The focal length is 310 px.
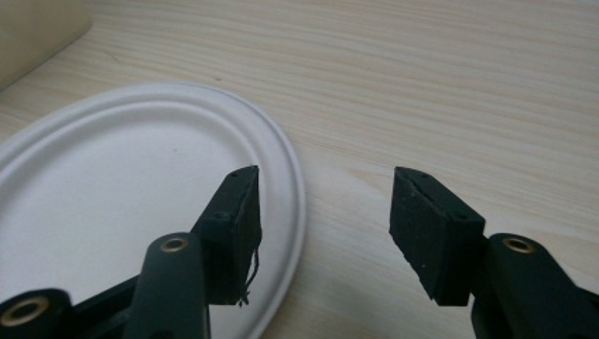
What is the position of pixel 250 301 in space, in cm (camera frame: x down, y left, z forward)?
(5.0, 1.8, 11.6)

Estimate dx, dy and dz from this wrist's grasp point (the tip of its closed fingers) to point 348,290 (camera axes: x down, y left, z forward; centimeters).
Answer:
(4.4, -1.2, 1.5)

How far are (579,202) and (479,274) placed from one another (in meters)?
0.121

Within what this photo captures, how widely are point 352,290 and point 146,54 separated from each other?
21.7cm

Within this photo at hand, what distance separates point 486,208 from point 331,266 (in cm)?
8.0

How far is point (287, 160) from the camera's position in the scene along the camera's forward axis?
0.492ft

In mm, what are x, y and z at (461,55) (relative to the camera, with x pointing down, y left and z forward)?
(-79, -112, 211)

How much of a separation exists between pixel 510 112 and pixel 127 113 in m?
0.226

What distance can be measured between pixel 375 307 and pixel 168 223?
10.1 centimetres

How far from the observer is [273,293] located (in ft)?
0.385

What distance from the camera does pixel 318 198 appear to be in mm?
153

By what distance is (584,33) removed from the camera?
221mm

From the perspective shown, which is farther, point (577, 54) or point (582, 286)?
point (577, 54)

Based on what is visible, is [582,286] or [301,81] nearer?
[582,286]

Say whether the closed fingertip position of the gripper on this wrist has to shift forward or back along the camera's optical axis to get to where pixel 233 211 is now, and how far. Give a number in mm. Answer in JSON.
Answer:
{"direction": "back", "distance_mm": 40}

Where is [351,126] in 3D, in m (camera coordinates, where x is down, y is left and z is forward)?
(-0.025, -0.030, 0.178)

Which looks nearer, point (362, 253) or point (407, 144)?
point (362, 253)

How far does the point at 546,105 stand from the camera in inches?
7.17

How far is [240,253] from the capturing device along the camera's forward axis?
0.243ft

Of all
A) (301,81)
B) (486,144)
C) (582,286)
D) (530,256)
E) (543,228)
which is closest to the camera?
(530,256)

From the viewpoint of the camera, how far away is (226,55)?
0.222 m

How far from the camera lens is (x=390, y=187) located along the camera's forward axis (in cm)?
15.5

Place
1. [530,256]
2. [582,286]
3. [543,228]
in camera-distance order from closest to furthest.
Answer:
[530,256]
[582,286]
[543,228]

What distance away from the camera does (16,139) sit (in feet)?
0.552

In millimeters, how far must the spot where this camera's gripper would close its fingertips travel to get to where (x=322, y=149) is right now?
60

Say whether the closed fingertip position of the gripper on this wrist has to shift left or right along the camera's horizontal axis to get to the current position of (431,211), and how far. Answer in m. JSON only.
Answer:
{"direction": "right", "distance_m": 0.024}

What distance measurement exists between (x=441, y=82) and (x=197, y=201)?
165 mm
